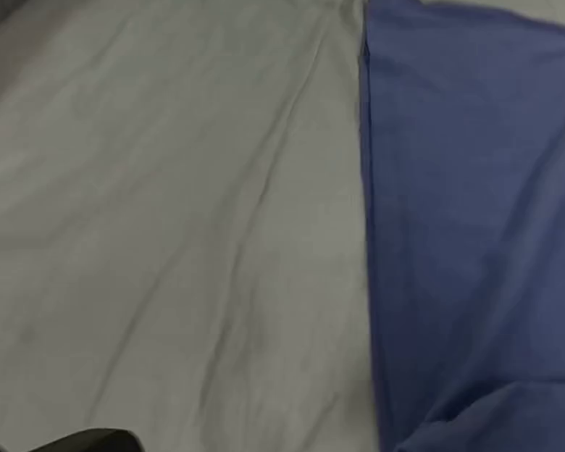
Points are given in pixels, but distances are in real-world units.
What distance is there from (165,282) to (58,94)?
0.26 meters

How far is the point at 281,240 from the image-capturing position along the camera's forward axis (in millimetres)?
230

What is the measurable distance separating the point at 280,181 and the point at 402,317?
11.4 centimetres

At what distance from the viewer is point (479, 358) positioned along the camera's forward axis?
0.571ft

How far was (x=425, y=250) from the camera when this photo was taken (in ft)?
0.71

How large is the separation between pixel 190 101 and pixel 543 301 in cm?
28.8

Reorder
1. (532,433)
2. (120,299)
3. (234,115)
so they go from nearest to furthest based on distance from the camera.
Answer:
1. (532,433)
2. (120,299)
3. (234,115)

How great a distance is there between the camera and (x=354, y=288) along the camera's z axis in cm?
20.7

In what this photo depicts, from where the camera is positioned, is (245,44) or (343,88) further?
(245,44)

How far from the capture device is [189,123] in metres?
0.30

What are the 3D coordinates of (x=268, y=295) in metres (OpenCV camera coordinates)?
(-0.008, 0.035, 0.210)

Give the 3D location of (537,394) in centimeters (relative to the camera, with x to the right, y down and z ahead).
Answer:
(11.4, 7.9, 15.3)

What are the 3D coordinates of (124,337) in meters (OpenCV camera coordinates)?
(-0.084, 0.056, 0.202)

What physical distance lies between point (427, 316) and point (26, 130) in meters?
0.36

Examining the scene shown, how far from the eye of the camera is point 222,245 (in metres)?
0.23

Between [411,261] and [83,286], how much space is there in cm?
18.5

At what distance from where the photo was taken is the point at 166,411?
0.18m

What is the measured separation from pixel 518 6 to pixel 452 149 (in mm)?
352

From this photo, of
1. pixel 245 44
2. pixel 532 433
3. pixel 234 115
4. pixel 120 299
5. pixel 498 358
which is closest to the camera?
pixel 532 433

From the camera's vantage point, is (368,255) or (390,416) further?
(368,255)

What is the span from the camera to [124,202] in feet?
0.85

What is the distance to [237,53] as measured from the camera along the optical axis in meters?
0.36

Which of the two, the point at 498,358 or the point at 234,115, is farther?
the point at 234,115
